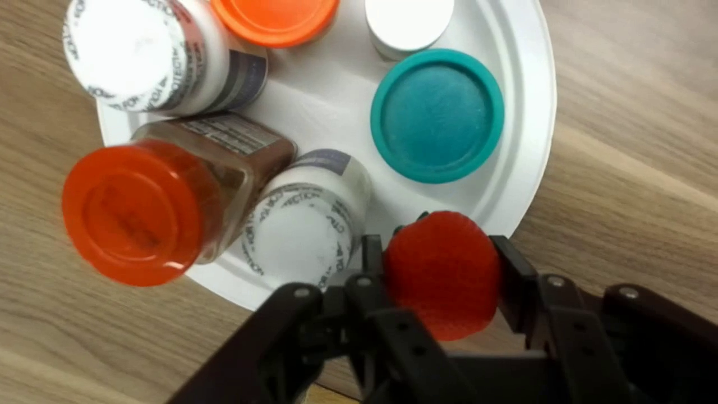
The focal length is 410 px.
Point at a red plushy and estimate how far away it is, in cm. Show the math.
Location: (446, 283)
Opposite edges: (400, 230), (493, 316)
Span in pixels = √((493 - 400)² + (316 - 230)²) = 127 px
True span ≈ 4.4 cm
Distance from the camera = focal length · true span / span in pixels = 410 · 4.4 / 127 = 14.2 cm
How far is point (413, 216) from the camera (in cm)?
22.4
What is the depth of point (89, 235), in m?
0.125
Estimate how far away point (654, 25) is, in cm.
19.1
